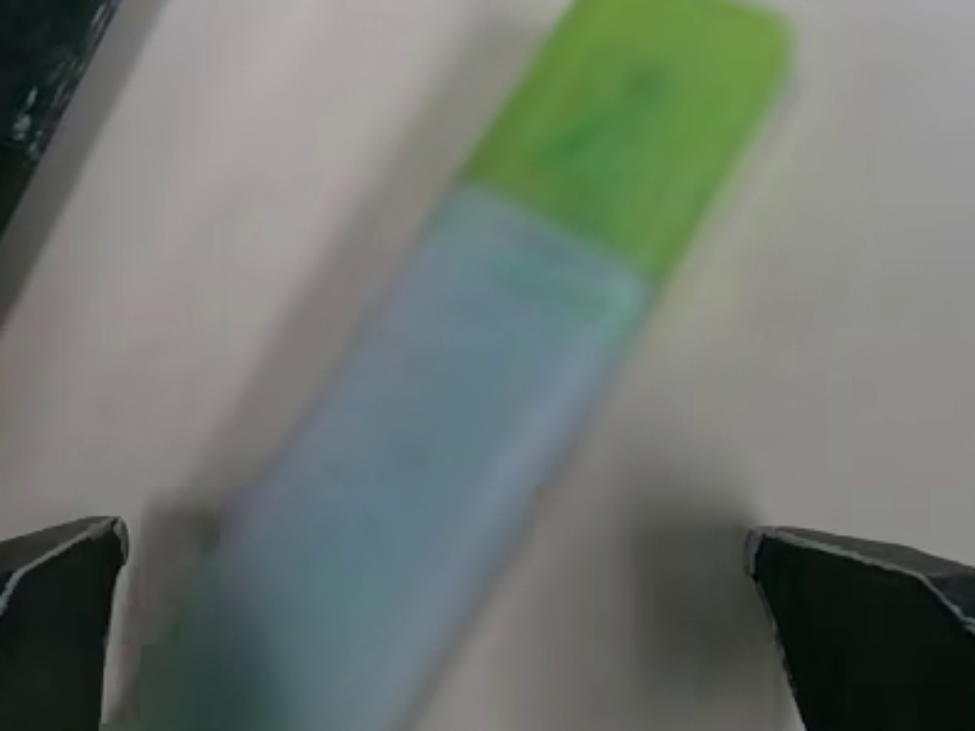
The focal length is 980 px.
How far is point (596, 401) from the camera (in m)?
0.098
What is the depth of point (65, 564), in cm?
8.1
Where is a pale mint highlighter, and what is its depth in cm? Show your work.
Position in the image: (341, 581)
Edge pixels: (334, 381), (528, 503)
Apparent size = sqrt((528 - 334)^2 + (503 - 381)^2) = 229 px
Physical size: about 2.3 cm
Distance from the camera = focal length * physical size / apparent size = 980 * 2.3 / 229 = 9.8 cm
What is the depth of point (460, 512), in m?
0.092
